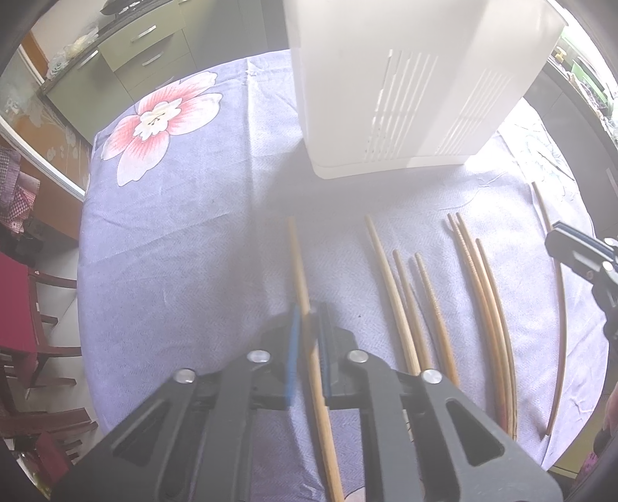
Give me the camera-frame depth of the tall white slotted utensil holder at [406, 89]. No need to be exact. About 0.08 m.
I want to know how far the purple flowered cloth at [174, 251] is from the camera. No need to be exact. 0.14 m, roughly.
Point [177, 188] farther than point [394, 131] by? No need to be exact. Something like 0.05 m.
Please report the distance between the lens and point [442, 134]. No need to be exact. I'd say 0.11 m.
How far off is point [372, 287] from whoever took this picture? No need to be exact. Looks like 0.13 m.
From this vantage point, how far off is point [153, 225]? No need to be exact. I'd estimate 0.15 m.
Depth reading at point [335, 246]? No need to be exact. Depth: 0.14 m.
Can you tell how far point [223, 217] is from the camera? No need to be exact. Roughly 0.15 m from the viewpoint.
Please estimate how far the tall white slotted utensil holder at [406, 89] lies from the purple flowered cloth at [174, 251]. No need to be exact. They're about 0.16 m apart.
